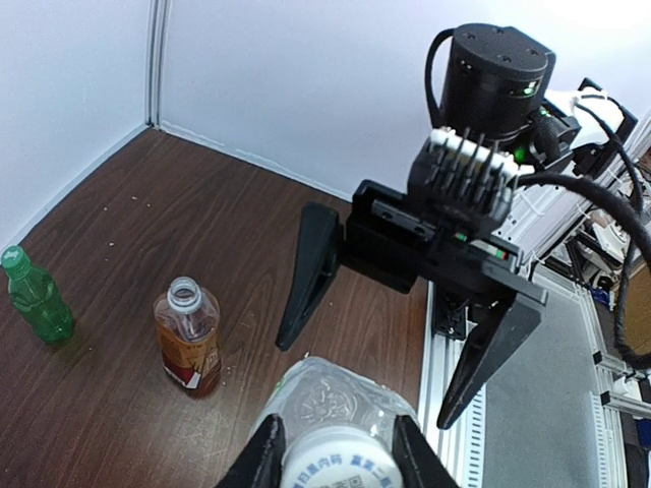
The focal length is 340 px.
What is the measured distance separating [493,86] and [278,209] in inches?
20.63

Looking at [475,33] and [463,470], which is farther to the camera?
[463,470]

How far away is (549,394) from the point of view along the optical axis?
0.549m

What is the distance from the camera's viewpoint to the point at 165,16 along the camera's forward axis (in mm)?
553

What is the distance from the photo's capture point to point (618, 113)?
0.295m

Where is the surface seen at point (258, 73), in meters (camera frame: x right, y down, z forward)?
(-0.155, -0.372, 0.627)

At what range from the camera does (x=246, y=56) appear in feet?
1.988

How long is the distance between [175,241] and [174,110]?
0.403 metres

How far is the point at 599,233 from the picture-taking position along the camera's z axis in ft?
3.486

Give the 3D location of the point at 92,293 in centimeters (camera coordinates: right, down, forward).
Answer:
(-35.4, 5.7, 41.4)

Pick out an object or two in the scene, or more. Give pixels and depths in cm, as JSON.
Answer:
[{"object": "small green bottle", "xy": [36, 299], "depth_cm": 28.0}, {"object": "cap", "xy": [341, 462], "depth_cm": 6.9}, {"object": "amber bottle", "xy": [188, 341], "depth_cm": 29.5}]

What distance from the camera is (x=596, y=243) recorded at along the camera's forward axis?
1.048 meters

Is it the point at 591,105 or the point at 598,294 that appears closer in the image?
the point at 591,105

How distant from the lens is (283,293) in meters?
0.529

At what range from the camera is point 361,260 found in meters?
0.217

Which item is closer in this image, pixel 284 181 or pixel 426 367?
pixel 426 367

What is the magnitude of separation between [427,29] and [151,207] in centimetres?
58.3

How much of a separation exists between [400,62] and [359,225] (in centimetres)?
49.9
